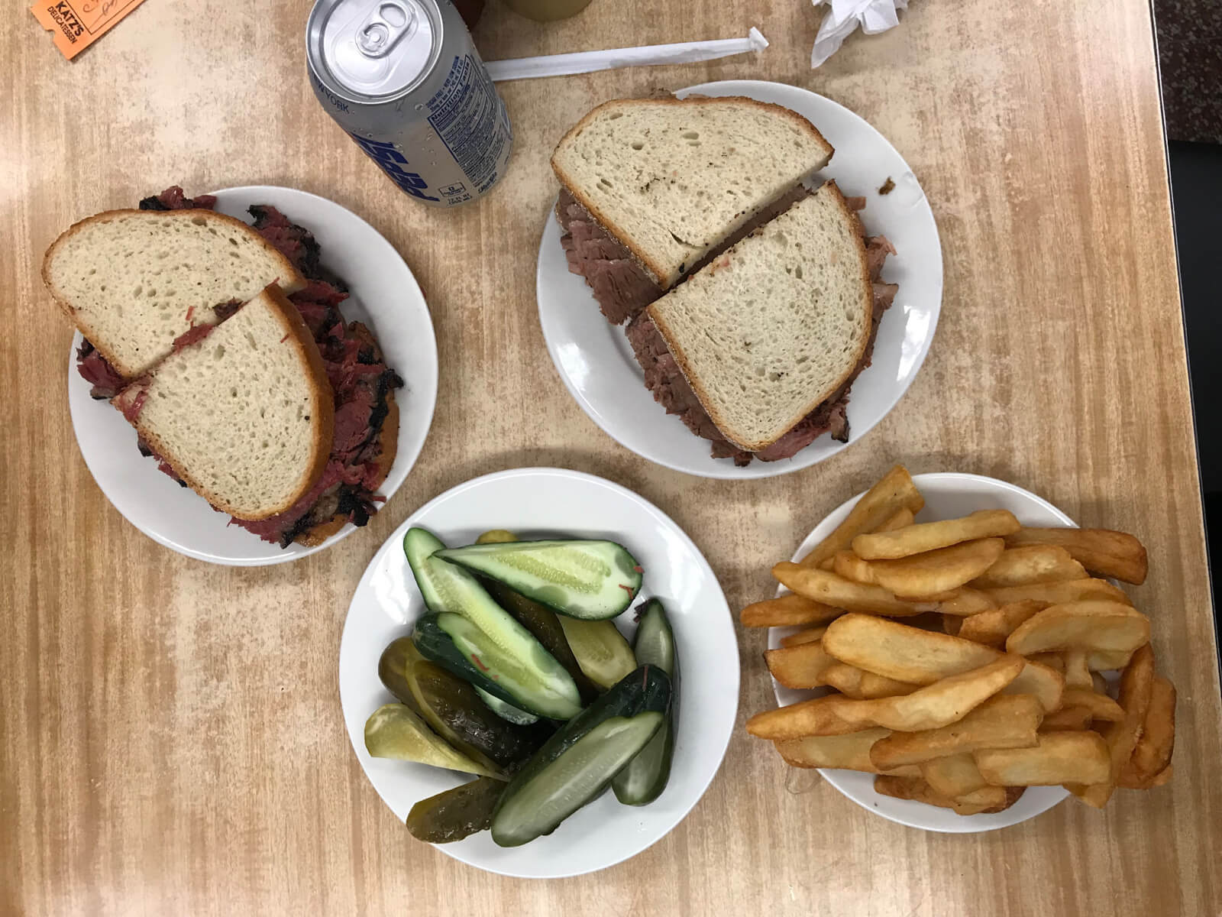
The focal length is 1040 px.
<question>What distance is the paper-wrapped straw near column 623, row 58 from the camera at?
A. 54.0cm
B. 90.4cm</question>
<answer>A. 54.0cm</answer>
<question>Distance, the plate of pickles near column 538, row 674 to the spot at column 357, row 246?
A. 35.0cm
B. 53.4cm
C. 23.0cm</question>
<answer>C. 23.0cm</answer>
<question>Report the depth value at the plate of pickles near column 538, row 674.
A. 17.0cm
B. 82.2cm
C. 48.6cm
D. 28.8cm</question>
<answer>C. 48.6cm</answer>
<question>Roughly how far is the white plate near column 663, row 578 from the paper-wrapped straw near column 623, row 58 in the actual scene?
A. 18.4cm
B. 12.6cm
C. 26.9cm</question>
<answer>C. 26.9cm</answer>
